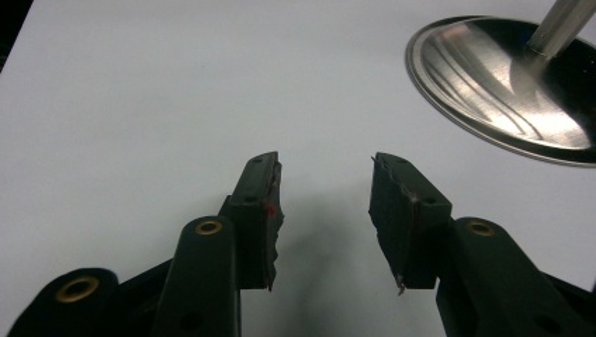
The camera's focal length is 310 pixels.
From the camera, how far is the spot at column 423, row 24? 23.1cm
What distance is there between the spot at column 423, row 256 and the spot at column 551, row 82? 17.5cm
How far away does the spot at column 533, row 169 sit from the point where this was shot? 14.7cm
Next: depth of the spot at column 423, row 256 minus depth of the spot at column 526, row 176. -7.6cm
